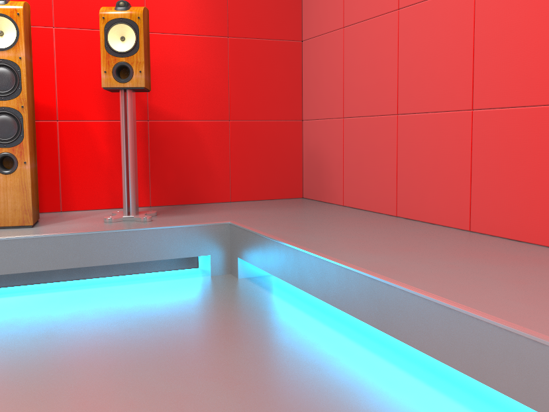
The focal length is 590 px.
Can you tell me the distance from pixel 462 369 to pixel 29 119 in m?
2.13

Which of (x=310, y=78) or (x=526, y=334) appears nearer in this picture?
(x=526, y=334)

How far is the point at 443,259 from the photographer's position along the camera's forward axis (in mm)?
1937

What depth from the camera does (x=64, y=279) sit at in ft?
8.81

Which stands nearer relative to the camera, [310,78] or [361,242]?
[361,242]

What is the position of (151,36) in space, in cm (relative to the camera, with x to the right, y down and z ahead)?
(-70, -97, 331)

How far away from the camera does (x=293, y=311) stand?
222cm

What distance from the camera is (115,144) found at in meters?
3.29

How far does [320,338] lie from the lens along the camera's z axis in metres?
1.93

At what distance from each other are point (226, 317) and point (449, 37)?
1.49 m

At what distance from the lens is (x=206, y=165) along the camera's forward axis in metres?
3.53

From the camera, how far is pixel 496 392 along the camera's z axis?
153 centimetres

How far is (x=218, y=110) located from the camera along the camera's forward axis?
3523 millimetres

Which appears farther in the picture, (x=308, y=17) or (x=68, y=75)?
(x=308, y=17)

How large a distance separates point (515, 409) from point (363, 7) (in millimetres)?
2230

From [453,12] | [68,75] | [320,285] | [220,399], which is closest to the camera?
[220,399]

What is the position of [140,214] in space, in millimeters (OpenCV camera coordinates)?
(-667, 44, 2895)

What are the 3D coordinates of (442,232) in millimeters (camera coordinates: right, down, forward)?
(693, 108, 2466)

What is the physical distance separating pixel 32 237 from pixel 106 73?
85 cm

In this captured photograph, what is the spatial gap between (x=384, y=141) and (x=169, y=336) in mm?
1568

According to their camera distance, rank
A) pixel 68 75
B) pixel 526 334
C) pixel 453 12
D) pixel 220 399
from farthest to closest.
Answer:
pixel 68 75 → pixel 453 12 → pixel 220 399 → pixel 526 334

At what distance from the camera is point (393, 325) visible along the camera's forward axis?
5.36 ft

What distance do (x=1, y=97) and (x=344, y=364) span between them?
6.20 ft
